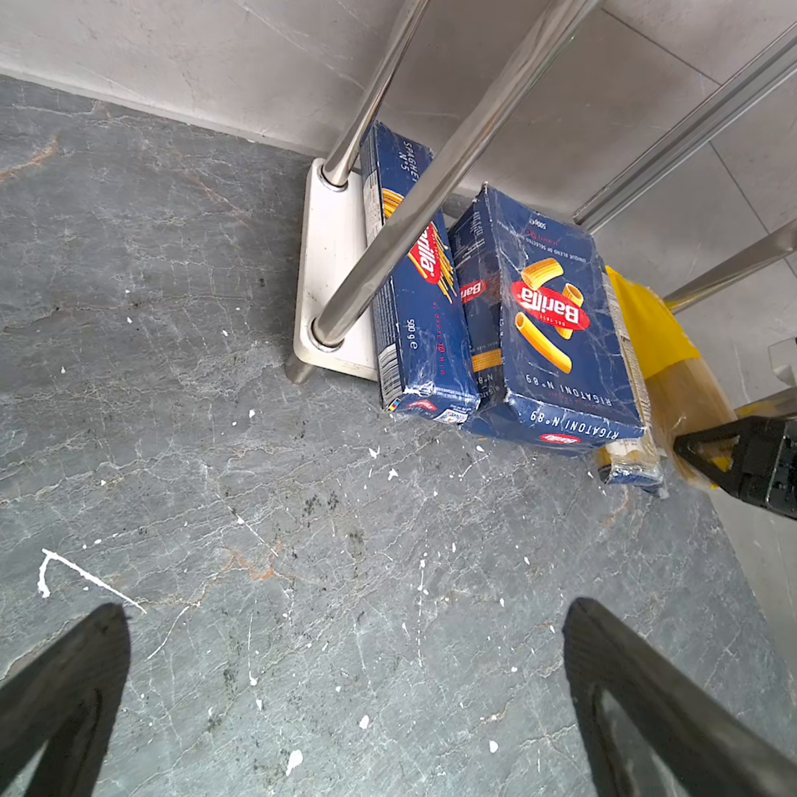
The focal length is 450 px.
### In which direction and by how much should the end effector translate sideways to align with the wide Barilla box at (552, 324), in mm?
right: 176

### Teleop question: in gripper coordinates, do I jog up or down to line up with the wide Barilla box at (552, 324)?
down

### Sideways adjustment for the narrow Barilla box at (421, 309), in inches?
right: 2.3

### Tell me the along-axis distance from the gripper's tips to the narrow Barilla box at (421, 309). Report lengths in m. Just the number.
0.258

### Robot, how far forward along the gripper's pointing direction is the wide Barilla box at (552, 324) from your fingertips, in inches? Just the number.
11.4

